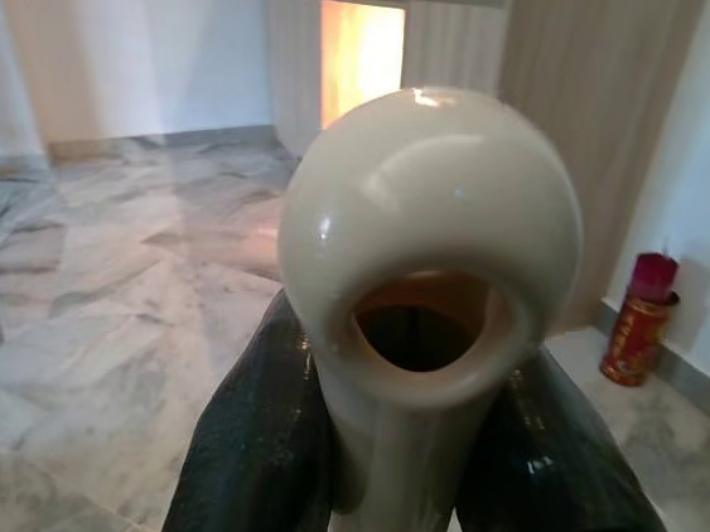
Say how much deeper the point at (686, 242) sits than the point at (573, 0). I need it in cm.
Around 19.7 cm, I think.
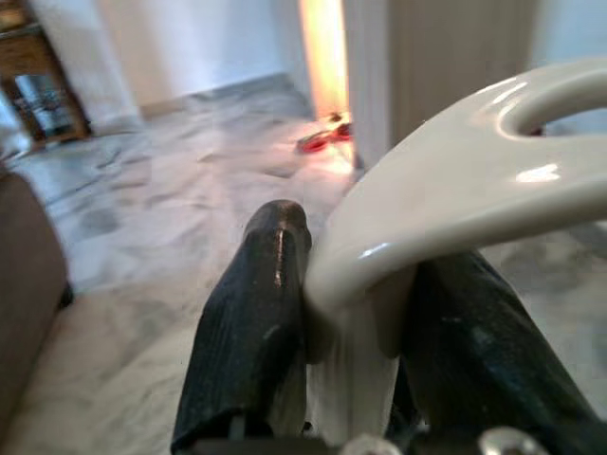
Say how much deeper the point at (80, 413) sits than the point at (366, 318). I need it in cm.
Around 85.6 cm, I think.
